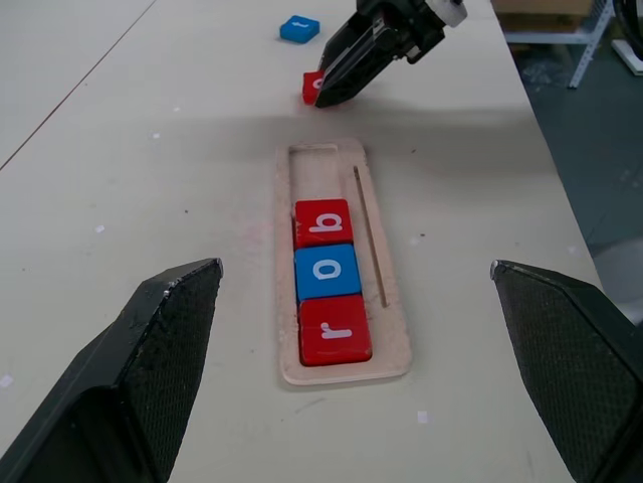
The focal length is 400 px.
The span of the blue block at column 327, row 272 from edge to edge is 3cm.
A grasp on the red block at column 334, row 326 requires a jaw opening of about 3cm.
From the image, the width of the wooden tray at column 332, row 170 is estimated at 6cm.
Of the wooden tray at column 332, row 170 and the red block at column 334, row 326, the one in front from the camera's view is the red block.
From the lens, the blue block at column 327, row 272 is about 20cm away.
